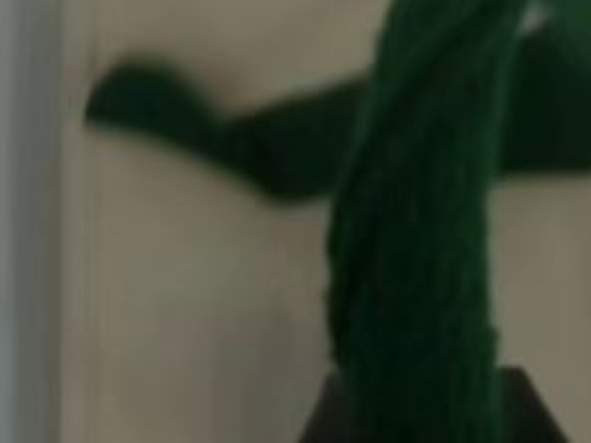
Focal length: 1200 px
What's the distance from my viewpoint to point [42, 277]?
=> 0.305 m
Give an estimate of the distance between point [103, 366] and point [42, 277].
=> 0.028 m
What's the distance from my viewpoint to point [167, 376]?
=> 0.295 m
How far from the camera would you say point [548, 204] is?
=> 0.289 m
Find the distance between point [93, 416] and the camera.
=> 0.296 m
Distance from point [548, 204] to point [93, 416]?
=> 0.121 m
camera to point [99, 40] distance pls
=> 0.308 m
